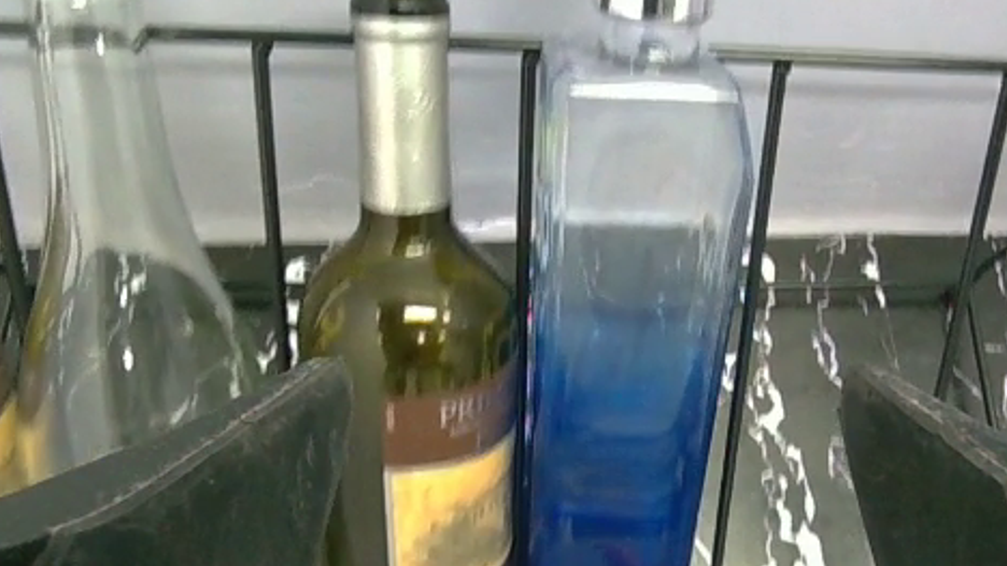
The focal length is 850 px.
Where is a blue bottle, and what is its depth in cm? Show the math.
Location: (633, 381)
Opposite edges: (529, 323), (727, 331)
Size in pixels = sqrt((727 - 529)^2 + (331 - 323)^2) = 198 px
Real size: about 6.2 cm
Depth = focal length * real size / size in pixels = 850 * 6.2 / 198 = 26.6 cm
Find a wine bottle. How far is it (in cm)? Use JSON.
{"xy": [409, 403], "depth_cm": 26.2}
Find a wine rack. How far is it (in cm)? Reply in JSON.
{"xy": [902, 61], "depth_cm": 28.7}
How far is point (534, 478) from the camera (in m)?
0.288
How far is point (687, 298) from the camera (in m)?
0.254
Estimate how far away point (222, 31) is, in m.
0.259
